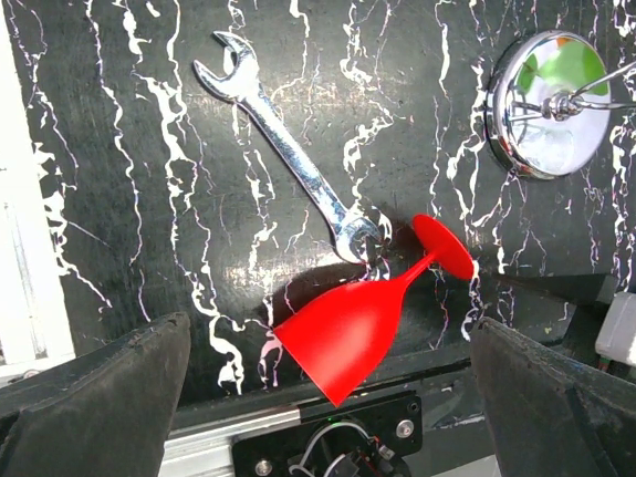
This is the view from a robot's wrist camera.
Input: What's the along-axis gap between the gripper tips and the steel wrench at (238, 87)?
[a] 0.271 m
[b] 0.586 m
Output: [a] 0.271 m
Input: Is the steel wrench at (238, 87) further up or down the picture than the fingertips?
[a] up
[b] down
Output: [a] up
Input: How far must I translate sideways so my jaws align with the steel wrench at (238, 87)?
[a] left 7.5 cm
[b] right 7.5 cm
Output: [a] left 7.5 cm
